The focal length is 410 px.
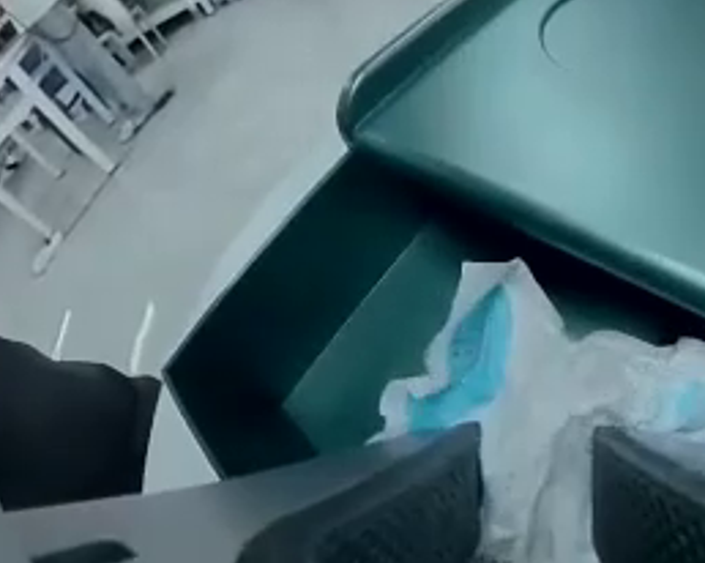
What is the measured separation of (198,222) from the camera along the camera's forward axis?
71.52 inches

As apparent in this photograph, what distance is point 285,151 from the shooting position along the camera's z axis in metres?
1.764

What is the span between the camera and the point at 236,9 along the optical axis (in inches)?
123.44

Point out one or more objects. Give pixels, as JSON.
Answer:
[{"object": "crumpled white-and-blue wad", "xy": [572, 408]}]

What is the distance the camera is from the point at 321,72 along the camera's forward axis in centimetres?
197.6

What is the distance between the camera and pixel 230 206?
5.769ft
